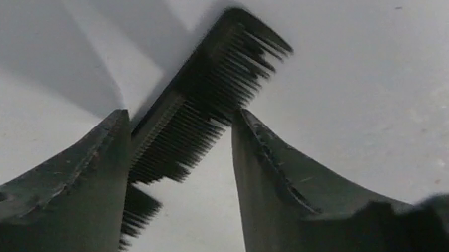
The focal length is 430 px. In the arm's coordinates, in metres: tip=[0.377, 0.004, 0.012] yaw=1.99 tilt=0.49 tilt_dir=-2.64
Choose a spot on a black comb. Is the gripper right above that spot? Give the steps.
Black comb: at (215, 85)
Going straight down, the gripper lands at: (180, 116)
Offset right in the picture ~ 0.011 m
Offset up in the picture ~ 0.013 m
Picture right, in the arm's axes = (cos(yaw), sin(yaw)) = (cos(1.99), sin(1.99)) = (-0.407, 0.913)
Picture up, in the arm's axes = (-sin(yaw), cos(yaw)) = (-0.913, -0.407)
Move = offset right * picture right + offset up * picture up = 0.011 * (-0.407, 0.913) + 0.013 * (-0.913, -0.407) = (-0.016, 0.005) m
Target = tip + move = (0.377, 0.004) + (-0.016, 0.005) = (0.361, 0.009) m
Length of the move = sqrt((-0.016)**2 + 0.005**2) = 0.017 m
Lined up (within 0.02 m)? 0.017 < 0.02, so yes
